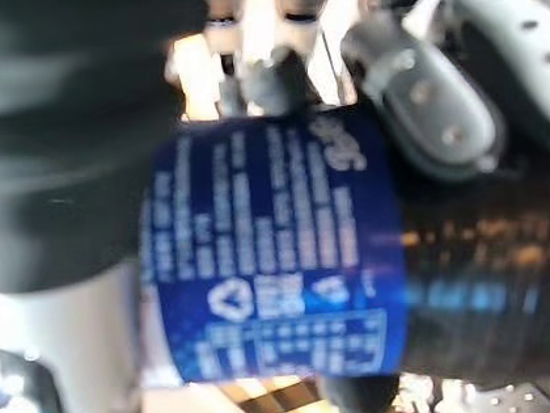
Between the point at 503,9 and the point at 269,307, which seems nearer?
the point at 269,307

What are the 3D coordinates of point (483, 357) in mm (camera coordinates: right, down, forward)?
(41, 30, 87)

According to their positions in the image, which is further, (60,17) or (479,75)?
(479,75)

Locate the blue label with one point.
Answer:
(279, 253)

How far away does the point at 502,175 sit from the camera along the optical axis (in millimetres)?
92

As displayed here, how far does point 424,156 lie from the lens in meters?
0.078

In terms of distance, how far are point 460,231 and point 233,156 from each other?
0.044 meters

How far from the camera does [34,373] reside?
0.062 metres

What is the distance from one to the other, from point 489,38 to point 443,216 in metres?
0.070

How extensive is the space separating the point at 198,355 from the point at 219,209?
30 mm

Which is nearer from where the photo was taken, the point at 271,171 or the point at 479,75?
the point at 271,171

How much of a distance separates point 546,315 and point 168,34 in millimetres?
82

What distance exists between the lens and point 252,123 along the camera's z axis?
3.53 inches

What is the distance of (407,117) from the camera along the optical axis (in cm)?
8.1

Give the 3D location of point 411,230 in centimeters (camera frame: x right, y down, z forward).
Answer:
(2.5, 0.4, 8.0)

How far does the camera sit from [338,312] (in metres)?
0.079

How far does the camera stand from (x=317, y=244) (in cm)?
7.8

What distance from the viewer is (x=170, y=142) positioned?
0.083 meters
